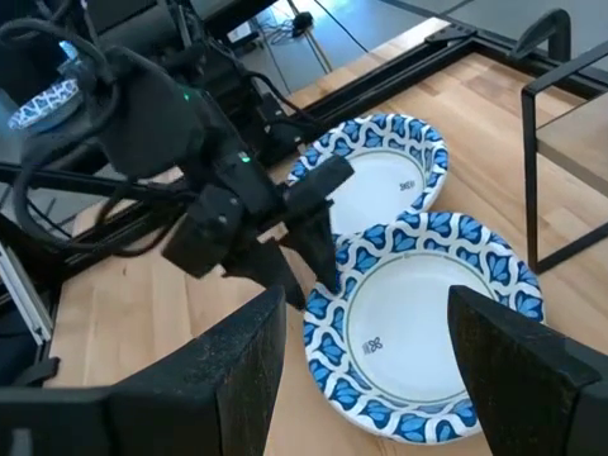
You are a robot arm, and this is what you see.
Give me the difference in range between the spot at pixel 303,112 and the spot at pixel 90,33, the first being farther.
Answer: 0.343m.
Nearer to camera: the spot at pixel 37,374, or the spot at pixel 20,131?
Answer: The spot at pixel 37,374.
